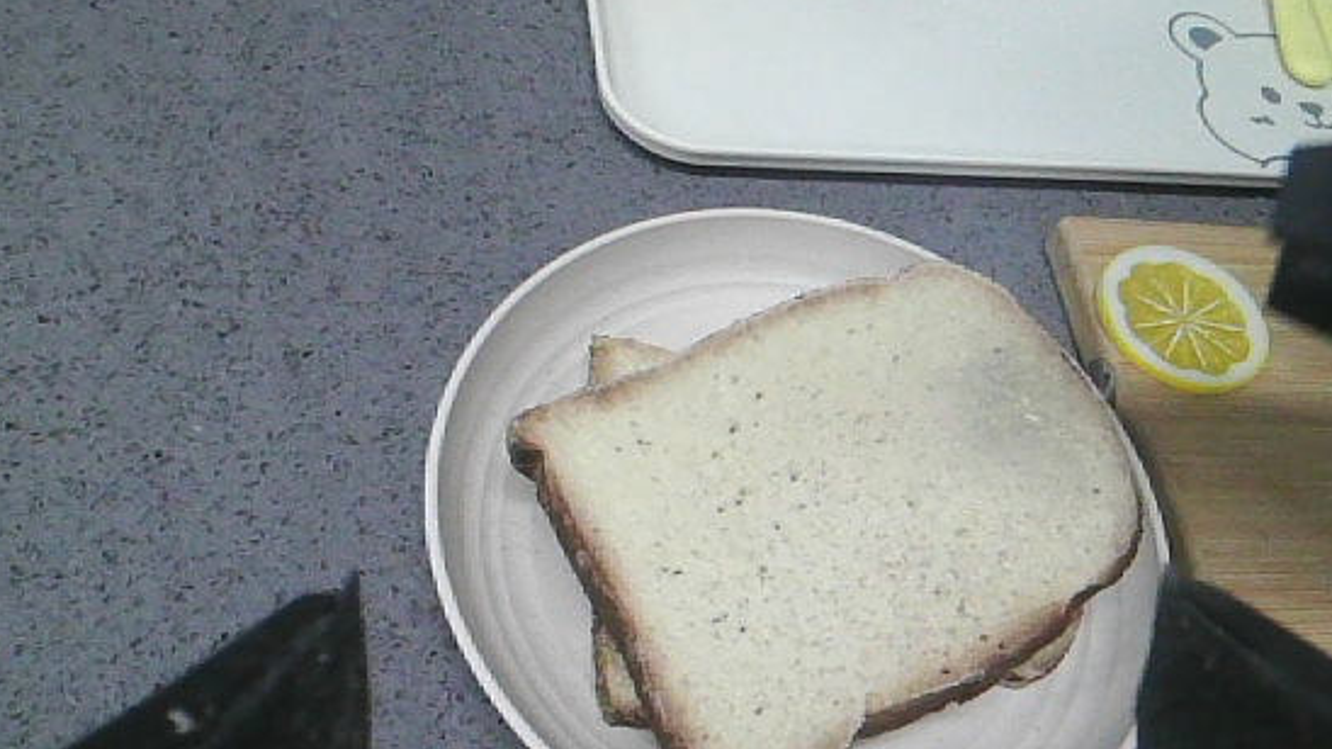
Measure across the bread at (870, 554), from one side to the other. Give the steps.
Physical size ≈ 10.4 cm
Edges: (752, 319), (945, 701)
Size in pixels = √((945 − 752)² + (701 − 319)²) = 428 px
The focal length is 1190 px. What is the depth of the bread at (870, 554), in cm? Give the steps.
Depth = focal length × physical size ÷ size in pixels = 1190 × 10.4 ÷ 428 = 28.9 cm
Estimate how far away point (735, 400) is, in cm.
29.4
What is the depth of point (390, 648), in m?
0.292
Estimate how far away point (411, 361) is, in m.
0.340
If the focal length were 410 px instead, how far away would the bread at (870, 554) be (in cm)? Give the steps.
Depth = focal length × physical size ÷ size in pixels = 410 × 10.4 ÷ 428 = 10.0 cm
